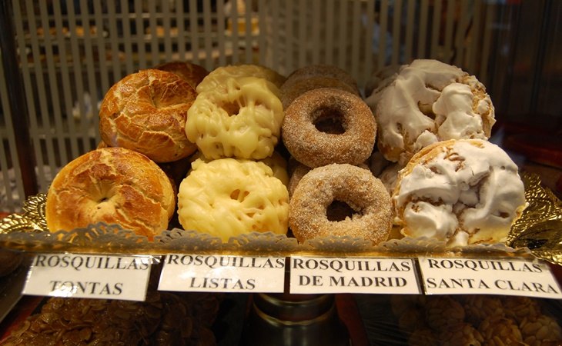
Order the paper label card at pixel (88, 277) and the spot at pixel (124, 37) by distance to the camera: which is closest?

The paper label card at pixel (88, 277)

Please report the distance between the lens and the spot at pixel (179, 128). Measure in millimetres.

608 mm

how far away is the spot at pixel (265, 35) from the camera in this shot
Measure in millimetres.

690 mm

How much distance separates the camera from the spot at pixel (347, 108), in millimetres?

602 mm

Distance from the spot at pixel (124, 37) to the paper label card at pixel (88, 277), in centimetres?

27.1 cm

